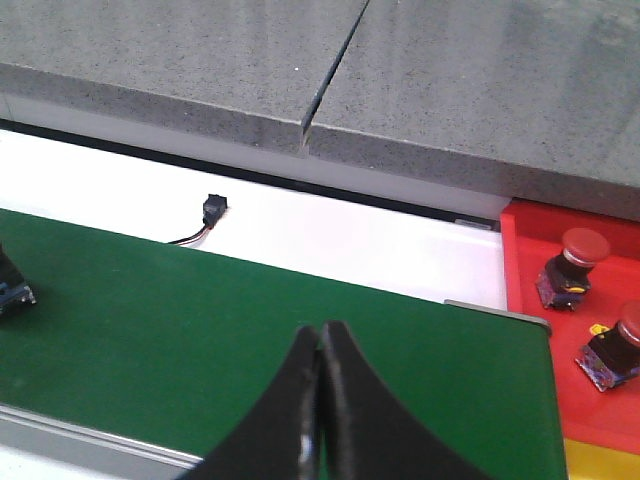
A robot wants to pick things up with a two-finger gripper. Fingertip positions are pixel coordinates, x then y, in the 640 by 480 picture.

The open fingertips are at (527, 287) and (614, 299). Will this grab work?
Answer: No

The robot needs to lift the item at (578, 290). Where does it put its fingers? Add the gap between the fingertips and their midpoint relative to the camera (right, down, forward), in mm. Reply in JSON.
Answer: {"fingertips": [[539, 249], [606, 284]], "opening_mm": 59, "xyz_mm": [223, 33, 434]}

